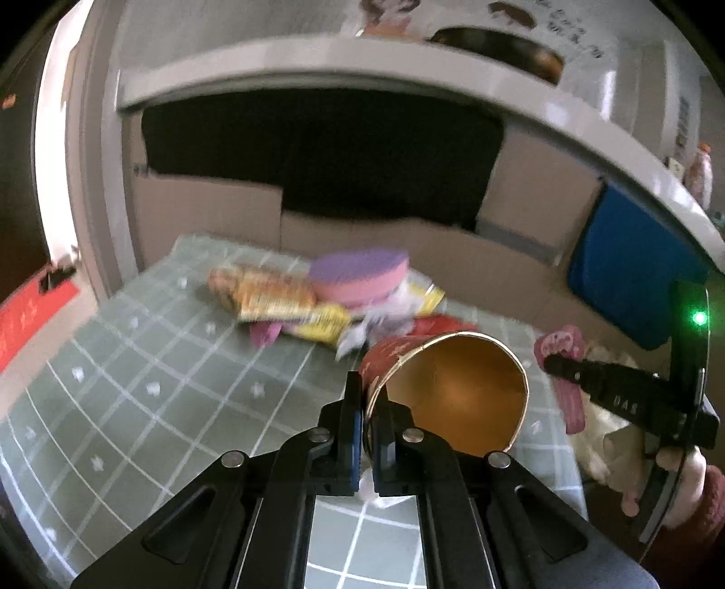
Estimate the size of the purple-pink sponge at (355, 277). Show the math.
Physical size ≈ 10.3 cm
Opposite edges: (311, 282), (406, 273)
Apparent size = √((406 − 311)² + (282 − 273)²) = 95 px
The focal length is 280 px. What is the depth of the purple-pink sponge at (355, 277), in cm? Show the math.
Depth = focal length × physical size / apparent size = 280 × 10.3 / 95 = 30.4 cm
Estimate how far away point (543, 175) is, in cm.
28.1
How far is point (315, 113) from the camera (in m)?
0.301
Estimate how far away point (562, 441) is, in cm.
22.5
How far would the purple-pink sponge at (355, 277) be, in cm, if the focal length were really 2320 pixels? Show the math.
Depth = focal length × physical size / apparent size = 2320 × 10.3 / 95 = 251.5 cm
